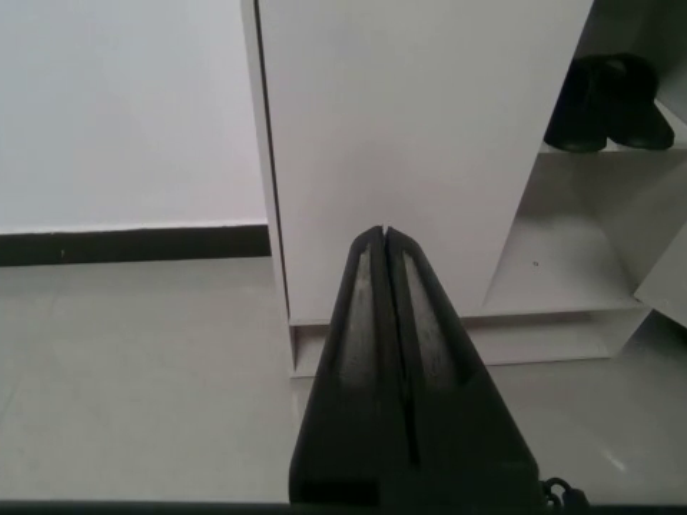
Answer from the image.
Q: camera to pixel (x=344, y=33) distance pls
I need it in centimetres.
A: 34.8
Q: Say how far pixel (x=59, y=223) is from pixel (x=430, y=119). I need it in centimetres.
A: 67.7
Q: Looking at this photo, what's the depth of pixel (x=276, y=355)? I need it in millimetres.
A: 733
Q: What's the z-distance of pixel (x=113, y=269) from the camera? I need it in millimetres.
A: 840
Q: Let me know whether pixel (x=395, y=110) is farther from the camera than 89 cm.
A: no
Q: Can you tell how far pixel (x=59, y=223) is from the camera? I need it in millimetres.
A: 790
